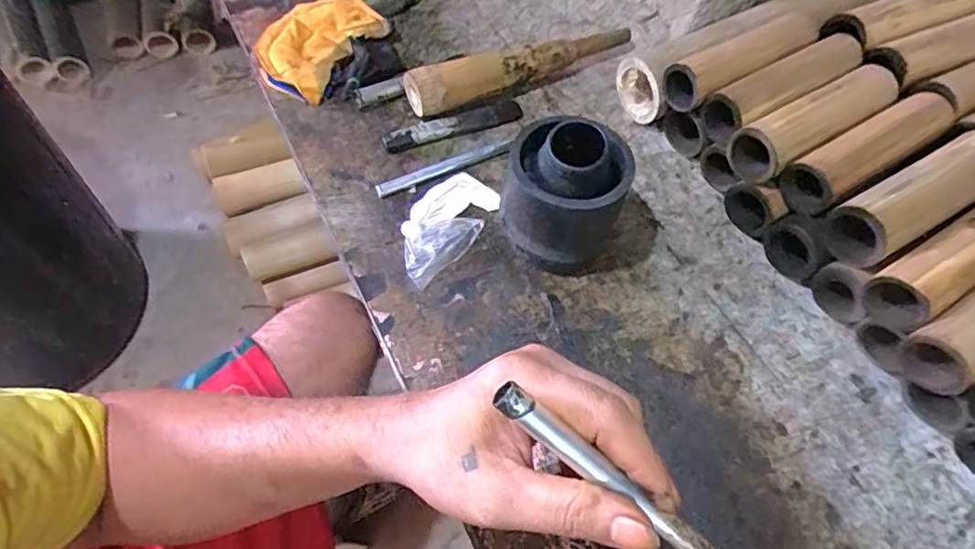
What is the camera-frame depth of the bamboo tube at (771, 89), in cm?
59.8
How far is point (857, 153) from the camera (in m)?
0.524
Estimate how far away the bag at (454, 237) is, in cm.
55.4
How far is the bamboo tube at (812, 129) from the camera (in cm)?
56.3
